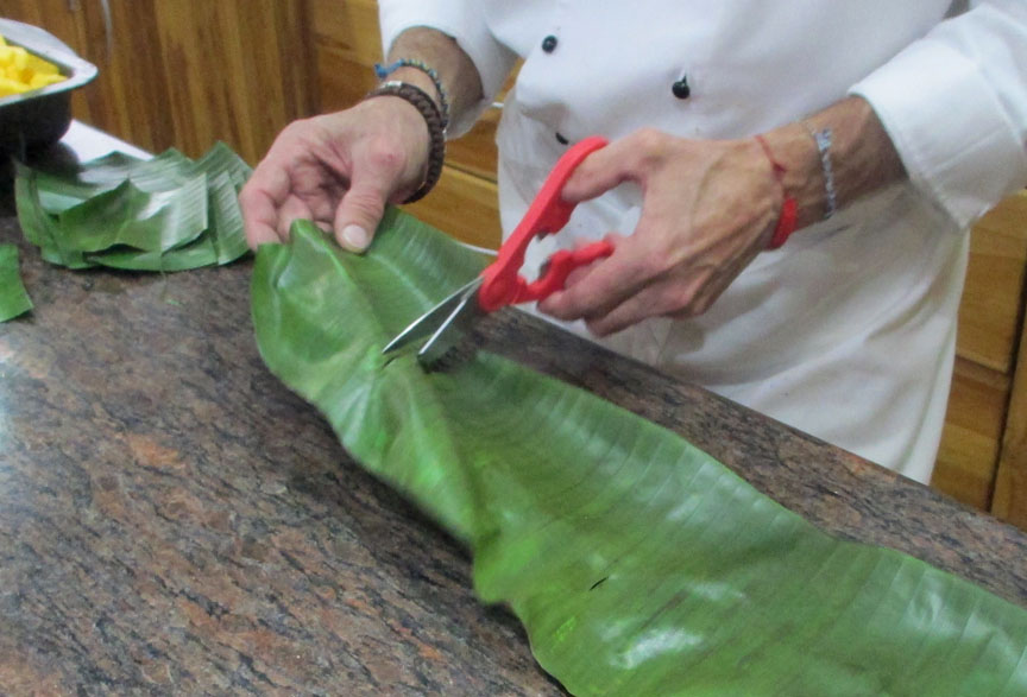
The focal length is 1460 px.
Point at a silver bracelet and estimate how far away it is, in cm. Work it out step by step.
Pixel: (825, 166)
Edges: (819, 131), (833, 214)
Apparent span = sqrt((833 - 819)^2 + (214 - 131)^2) = 84 px
Real span: about 5.3 cm
Depth = focal length * real span / apparent span = 1460 * 5.3 / 84 = 92.1 cm
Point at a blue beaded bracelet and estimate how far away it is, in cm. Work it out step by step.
Pixel: (427, 71)
Edges: (376, 63), (448, 105)
Apparent span = sqrt((448 - 376)^2 + (105 - 63)^2) = 83 px
Real span: about 6.3 cm
Depth = focal length * real span / apparent span = 1460 * 6.3 / 83 = 110.8 cm
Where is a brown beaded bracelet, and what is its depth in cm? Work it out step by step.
Pixel: (429, 121)
Edges: (404, 82), (438, 182)
Apparent span = sqrt((438 - 404)^2 + (182 - 82)^2) = 106 px
Real span: about 7.8 cm
Depth = focal length * real span / apparent span = 1460 * 7.8 / 106 = 107.4 cm
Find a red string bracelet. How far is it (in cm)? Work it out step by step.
Pixel: (785, 207)
Edges: (761, 135), (786, 240)
Apparent span = sqrt((786 - 761)^2 + (240 - 135)^2) = 108 px
Real span: about 6.8 cm
Depth = focal length * real span / apparent span = 1460 * 6.8 / 108 = 91.9 cm
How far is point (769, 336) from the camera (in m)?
1.041
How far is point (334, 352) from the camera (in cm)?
89.5
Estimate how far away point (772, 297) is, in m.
1.031
